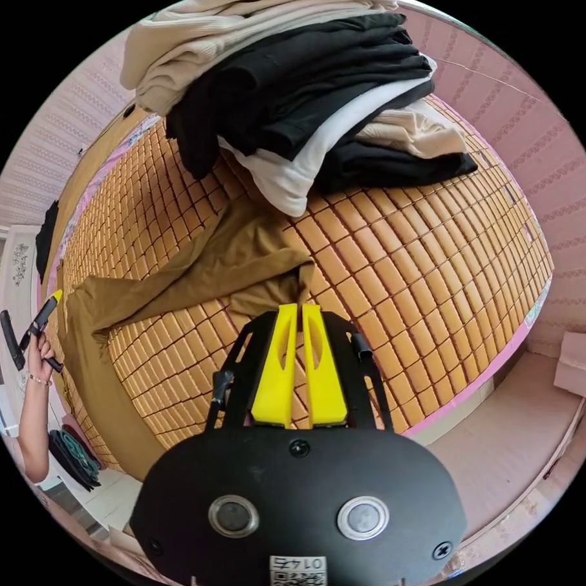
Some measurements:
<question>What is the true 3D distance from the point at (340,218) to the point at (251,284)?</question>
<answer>About 12.2 cm.</answer>
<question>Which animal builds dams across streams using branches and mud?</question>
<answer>Beavers build dams across streams using branches and mud.</answer>
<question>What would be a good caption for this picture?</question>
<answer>A gripper with yellow fingers reaches toward an olive-brown garment beside a heap of folded clothes.</answer>
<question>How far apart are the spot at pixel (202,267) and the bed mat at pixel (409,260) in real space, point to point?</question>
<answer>About 24.3 cm.</answer>
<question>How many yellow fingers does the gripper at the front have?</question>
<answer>The gripper has two yellow fingers.</answer>
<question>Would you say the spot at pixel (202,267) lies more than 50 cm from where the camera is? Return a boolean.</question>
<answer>False</answer>
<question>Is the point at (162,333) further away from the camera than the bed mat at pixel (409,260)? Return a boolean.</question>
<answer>True</answer>
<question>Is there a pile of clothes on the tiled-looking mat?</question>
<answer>Yes, a pile of clothes is sitting on the mat.</answer>
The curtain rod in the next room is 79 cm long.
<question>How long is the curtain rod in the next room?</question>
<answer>The curtain rod in the next room is 79 cm long.</answer>
